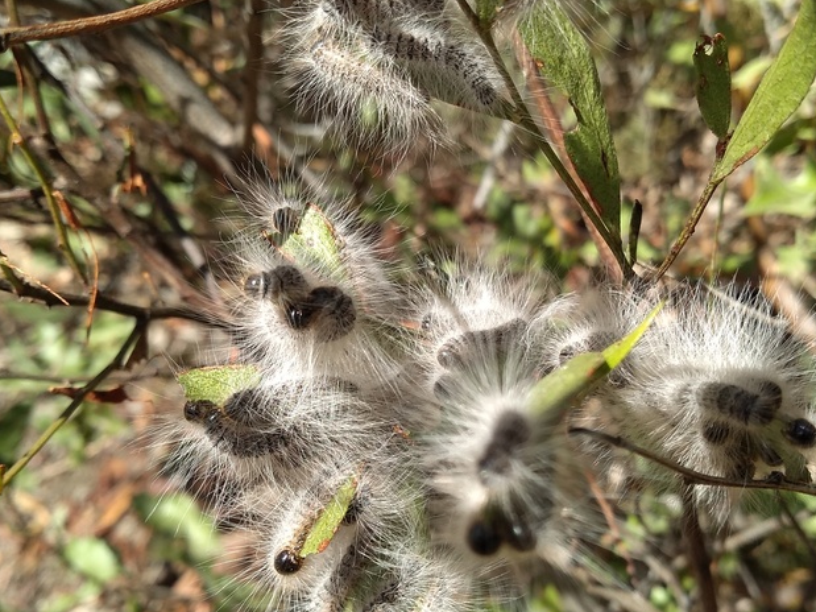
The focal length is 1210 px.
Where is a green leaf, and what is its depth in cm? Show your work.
Location: (585, 104)
Opposite edges: (545, 4), (617, 236)
Size in pixels = √((617 − 545)² + (236 − 4)²) = 243 px
True size ≈ 3.1 cm
Depth = focal length × true size / size in pixels = 1210 × 3.1 / 243 = 15.4 cm
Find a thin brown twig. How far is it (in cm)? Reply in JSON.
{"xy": [779, 483], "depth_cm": 14.5}
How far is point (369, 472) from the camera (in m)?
0.155
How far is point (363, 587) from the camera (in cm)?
15.7
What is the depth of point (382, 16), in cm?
16.0
